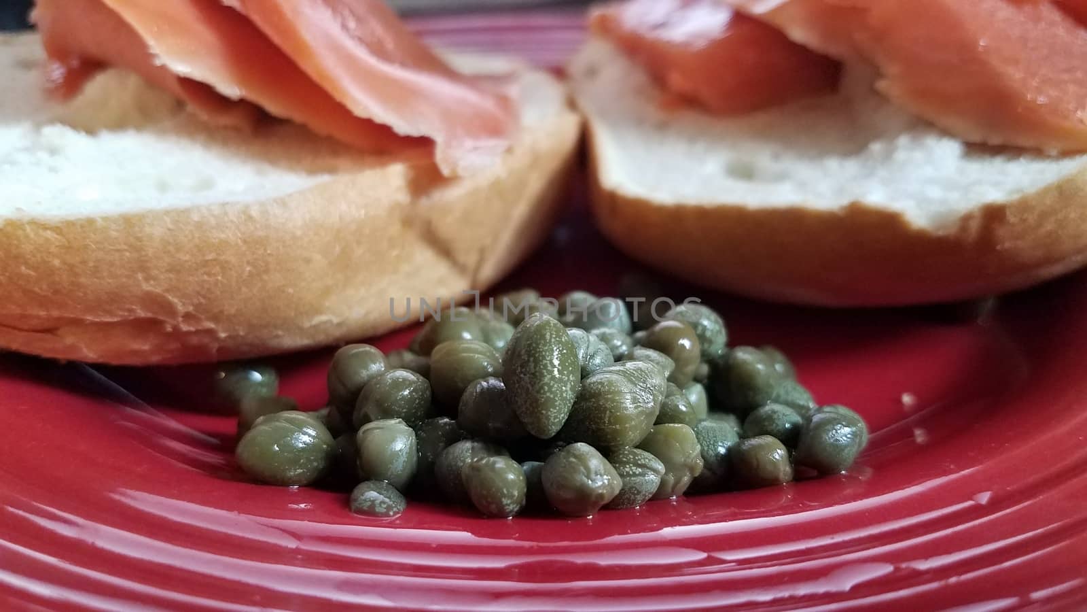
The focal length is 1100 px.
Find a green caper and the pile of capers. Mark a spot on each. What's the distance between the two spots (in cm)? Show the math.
Green caper: at (541, 375), depth ≈ 10.0 cm
Pile of capers: at (547, 412), depth ≈ 9.9 cm
Offset across the image ≈ 0.3 cm
Depth offset = 10.0 - 9.9 = 0.1 cm
Distance = sqrt(offset across the image^2 + depth offset^2) = sqrt(0.3^2 + 0.1^2) = 0.3 cm
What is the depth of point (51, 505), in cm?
9.7
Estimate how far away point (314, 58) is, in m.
0.125
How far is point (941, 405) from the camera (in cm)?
12.5
